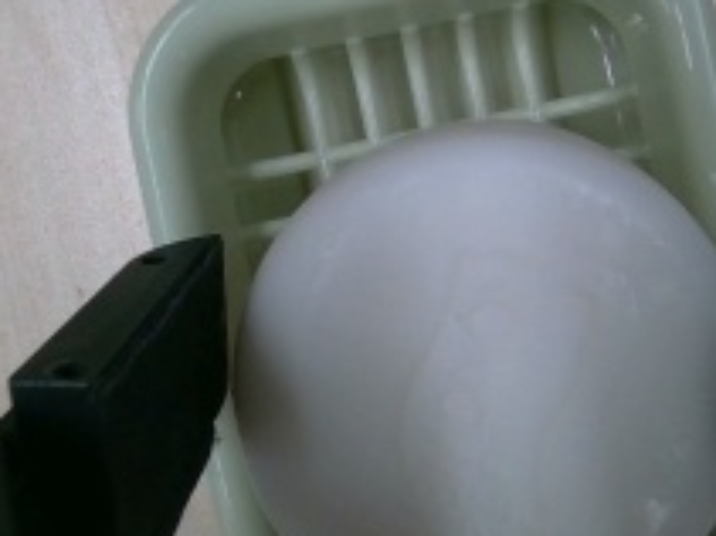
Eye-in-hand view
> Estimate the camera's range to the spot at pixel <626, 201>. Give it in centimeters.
The spot at pixel <626, 201> has a depth from the camera of 8.4 cm.
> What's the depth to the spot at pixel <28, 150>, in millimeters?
The depth of the spot at pixel <28, 150> is 138 mm.
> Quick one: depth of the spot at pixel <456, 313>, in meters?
Measured from the camera, the spot at pixel <456, 313> is 0.086 m away.
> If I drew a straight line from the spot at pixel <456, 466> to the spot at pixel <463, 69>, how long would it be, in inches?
Measured point to point, the spot at pixel <456, 466> and the spot at pixel <463, 69> are 2.6 in apart.
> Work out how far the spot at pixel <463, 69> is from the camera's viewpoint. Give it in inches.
The distance from the camera to the spot at pixel <463, 69> is 4.7 in.
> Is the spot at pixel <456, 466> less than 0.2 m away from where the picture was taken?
yes
